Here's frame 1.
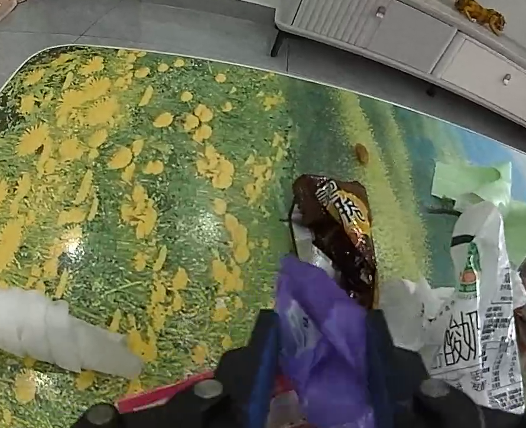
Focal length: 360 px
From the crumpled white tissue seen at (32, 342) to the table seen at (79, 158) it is 11.7 cm.
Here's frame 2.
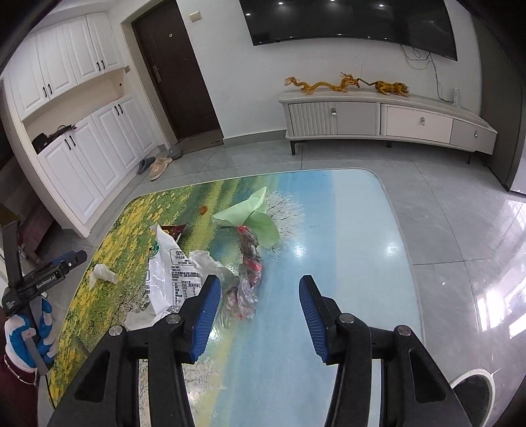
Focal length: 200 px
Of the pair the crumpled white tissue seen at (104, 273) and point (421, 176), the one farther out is point (421, 176).
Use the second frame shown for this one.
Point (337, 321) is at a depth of 7.4 cm.
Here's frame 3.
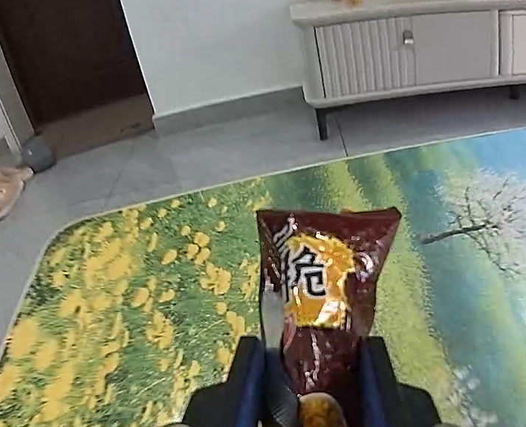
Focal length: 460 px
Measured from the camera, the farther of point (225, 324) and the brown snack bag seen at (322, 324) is point (225, 324).
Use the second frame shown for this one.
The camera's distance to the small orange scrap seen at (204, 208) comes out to 34.5 cm.
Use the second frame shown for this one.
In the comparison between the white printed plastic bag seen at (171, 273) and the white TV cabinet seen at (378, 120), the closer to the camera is the white printed plastic bag.
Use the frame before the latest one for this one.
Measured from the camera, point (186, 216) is 34.7 cm away.
